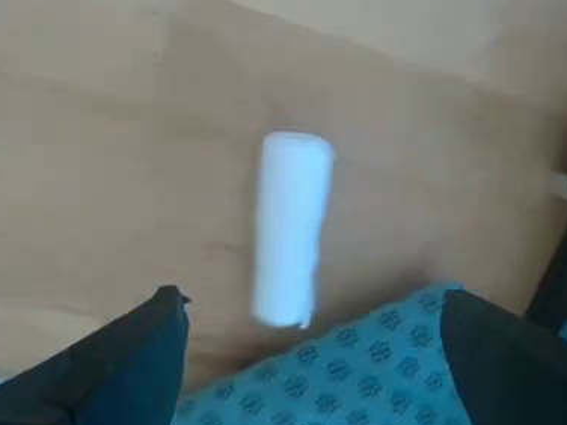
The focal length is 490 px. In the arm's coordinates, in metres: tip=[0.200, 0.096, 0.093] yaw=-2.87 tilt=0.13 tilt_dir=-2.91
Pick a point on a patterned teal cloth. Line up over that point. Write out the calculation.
Patterned teal cloth: at (349, 406)
Where the gripper would land: (270, 189)
Gap right in the image ≈ 0.032 m
Gap up in the image ≈ -0.093 m
Image right, in the arm's axes = (cos(yaw), sin(yaw)) = (cos(-2.87), sin(-2.87)) = (-0.963, -0.268)
Image up, in the arm's axes = (-sin(yaw), cos(yaw)) = (0.268, -0.963)
Move = gap right · image right + gap up · image up = 0.032 · (-0.963, -0.268) + (-0.093) · (0.268, -0.963) = (-0.056, 0.081) m
Target = tip + move = (0.200, 0.096) + (-0.056, 0.081) = (0.144, 0.177) m
Length of the move = √((-0.056)² + 0.081²) = 0.098 m
Lined up before the move (within 0.02 m)? 0.098 ≥ 0.02, so no
